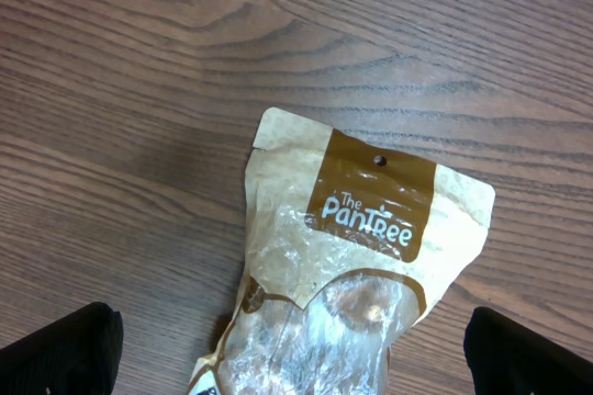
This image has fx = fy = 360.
State the distance between the gripper fingertips and the packet at x=369, y=218. Tell me briefly. The distance from the fingertips to the packet at x=369, y=218 is 0.123 m.
